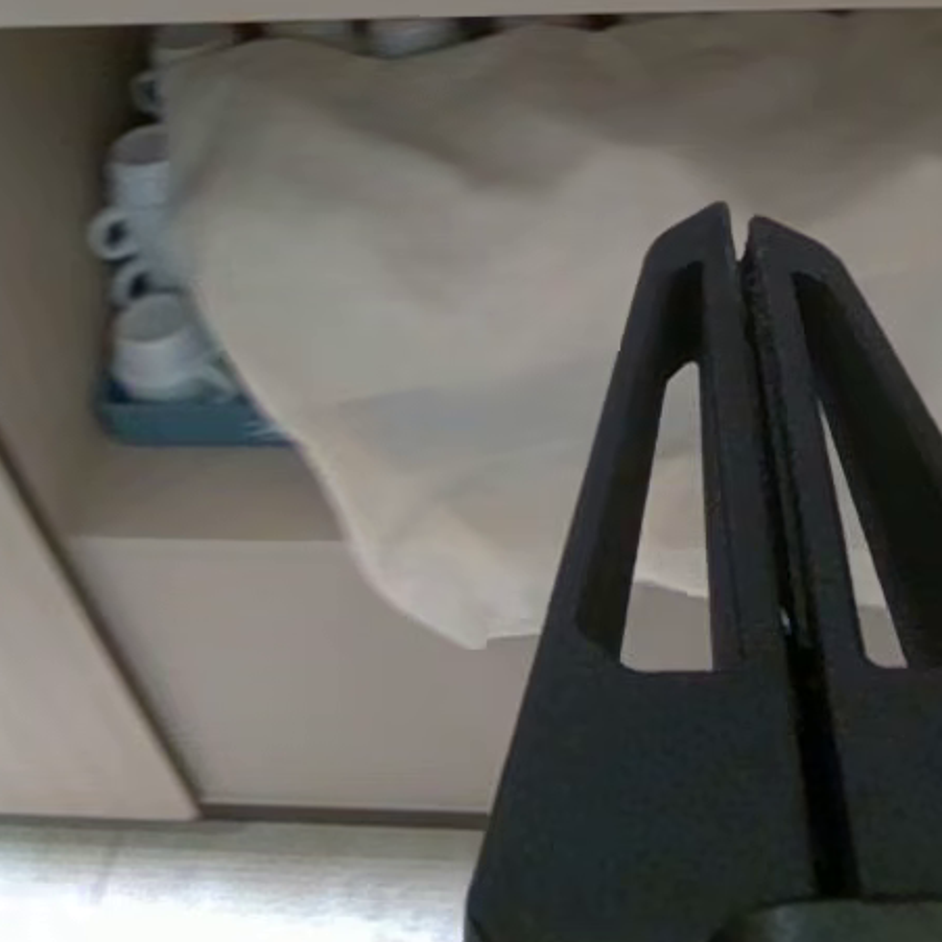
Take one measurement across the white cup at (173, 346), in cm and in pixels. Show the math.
True size ≈ 7.3 cm
Edges: (173, 293), (173, 399)
Size in the image = 399 − 293 = 106 px
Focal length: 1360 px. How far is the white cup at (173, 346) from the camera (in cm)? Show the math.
Depth = focal length × true size / size in the image = 1360 × 7.3 / 106 = 93.7 cm
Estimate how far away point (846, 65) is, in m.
0.873
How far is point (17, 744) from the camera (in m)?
1.063
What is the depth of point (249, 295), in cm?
87.2
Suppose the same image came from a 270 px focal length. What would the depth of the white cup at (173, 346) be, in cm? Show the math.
Depth = focal length × true size / size in the image = 270 × 7.3 / 106 = 18.6 cm
